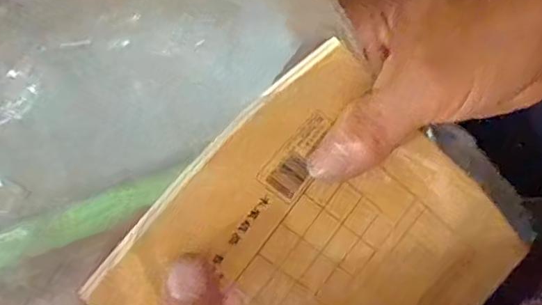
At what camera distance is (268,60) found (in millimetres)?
712

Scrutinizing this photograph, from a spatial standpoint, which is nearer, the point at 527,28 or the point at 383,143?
the point at 527,28

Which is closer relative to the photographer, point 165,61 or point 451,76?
point 451,76

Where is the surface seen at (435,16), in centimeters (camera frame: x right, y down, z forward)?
(5.7, -4.7, 18.3)

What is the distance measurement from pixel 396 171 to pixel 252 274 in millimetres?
73

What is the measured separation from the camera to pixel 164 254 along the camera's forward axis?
21.0cm

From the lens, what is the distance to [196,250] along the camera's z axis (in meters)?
0.213

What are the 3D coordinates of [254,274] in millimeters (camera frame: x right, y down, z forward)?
(-5, 48, 219)

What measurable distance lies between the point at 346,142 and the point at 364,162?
11 mm

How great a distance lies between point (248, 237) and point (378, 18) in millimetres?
97

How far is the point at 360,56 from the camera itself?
20.1 centimetres

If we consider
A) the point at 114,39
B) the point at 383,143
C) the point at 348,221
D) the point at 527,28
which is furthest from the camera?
the point at 114,39

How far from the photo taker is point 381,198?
0.229 meters

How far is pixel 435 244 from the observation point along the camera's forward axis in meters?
0.242

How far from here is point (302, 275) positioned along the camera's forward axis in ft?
0.735

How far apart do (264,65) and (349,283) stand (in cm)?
51.0

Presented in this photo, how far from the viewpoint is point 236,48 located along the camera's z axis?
706 mm

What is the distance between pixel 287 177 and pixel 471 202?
0.090m

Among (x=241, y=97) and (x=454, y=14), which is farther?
(x=241, y=97)

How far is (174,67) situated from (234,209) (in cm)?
51.4

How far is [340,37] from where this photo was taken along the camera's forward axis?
198mm

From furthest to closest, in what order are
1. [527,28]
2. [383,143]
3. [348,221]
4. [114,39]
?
[114,39] → [348,221] → [383,143] → [527,28]

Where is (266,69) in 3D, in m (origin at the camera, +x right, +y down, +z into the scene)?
(-0.002, -0.106, 0.715)
